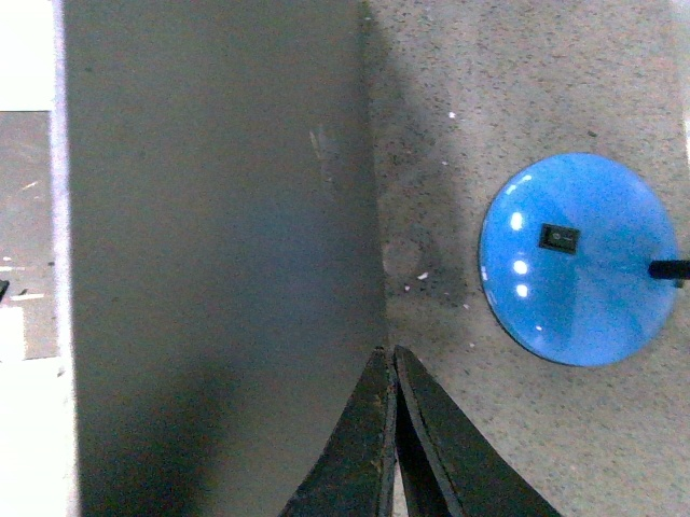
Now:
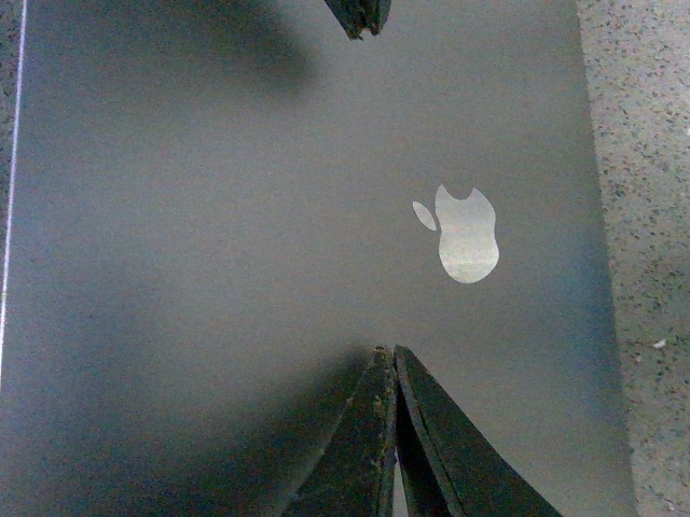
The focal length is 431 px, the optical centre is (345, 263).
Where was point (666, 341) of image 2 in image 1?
[427, 274]
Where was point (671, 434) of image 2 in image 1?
[428, 340]
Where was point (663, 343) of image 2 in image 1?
[425, 275]
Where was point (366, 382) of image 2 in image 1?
on the gripper
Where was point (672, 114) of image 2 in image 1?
[439, 100]
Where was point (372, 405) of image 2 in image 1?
on the gripper
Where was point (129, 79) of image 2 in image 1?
out of view
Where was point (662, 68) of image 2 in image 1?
[432, 63]
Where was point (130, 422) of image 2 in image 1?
out of view
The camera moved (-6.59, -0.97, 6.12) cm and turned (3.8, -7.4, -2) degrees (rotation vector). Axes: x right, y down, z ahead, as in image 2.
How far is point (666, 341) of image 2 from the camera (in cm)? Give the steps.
Match in image 1: (427, 274)
Lens distortion: small
Corrected for the turn = (427, 274) rotated by (-3.8, 7.4, 2) degrees = (486, 308)
Disparity in x = 486 - 666 = -180 px
Pixels from centre = 486 - 345 = 141 px
Depth = (focal length · move right - pixels from centre · move ahead) / disparity = (431 · (-6.59) - 141 · 6.12) / (-180) = (-2840.29 - 862.92) / (-180) = -3703.21 / (-180) = 20.6 cm
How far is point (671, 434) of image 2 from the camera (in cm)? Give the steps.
Match in image 1: (428, 340)
Lens distortion: small
Corrected for the turn = (428, 340) rotated by (-3.8, 7.4, 2) degrees = (486, 377)
Disparity in x = 486 - 671 = -185 px
Pixels from centre = 486 - 345 = 141 px
Depth = (focal length · move right - pixels from centre · move ahead) / disparity = (431 · (-6.59) - 141 · 6.12) / (-185) = (-2840.29 - 862.92) / (-185) = -3703.21 / (-185) = 20.0 cm
